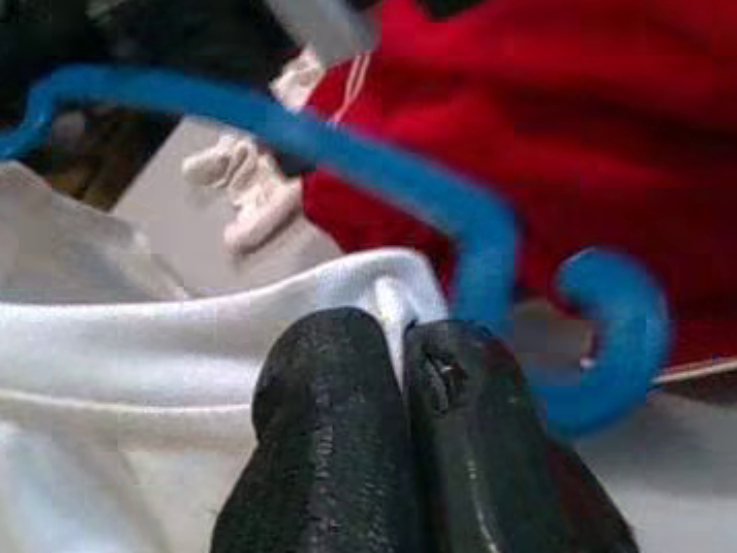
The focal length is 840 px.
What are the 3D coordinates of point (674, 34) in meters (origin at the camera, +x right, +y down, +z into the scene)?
(0.084, -0.067, 0.239)

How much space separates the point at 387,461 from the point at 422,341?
0.020m

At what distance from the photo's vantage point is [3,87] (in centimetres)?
19.5

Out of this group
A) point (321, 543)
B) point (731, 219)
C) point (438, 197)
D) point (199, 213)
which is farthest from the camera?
point (199, 213)

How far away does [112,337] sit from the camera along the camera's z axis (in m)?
0.134

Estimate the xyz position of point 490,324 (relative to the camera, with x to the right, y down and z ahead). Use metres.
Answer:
(0.015, 0.006, 0.103)

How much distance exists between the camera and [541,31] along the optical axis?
251 millimetres

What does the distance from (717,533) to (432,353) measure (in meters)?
0.180

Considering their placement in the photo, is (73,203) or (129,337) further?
(73,203)

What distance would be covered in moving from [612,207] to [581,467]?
20.2cm

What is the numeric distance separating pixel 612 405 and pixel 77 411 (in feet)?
0.285

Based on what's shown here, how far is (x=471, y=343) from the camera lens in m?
0.082

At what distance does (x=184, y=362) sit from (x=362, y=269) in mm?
34

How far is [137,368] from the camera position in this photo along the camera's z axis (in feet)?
0.423

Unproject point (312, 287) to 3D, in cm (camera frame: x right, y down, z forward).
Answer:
(-0.7, 0.1, 10.8)

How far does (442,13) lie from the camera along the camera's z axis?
0.596 feet

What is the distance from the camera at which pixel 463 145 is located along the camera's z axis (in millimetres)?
277

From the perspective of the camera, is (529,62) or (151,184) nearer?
(529,62)

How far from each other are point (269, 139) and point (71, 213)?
123 mm

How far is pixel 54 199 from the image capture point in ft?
0.801

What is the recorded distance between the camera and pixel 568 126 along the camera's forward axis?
263 mm

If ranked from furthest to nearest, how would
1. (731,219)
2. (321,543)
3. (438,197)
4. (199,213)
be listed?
(199,213) → (731,219) → (438,197) → (321,543)
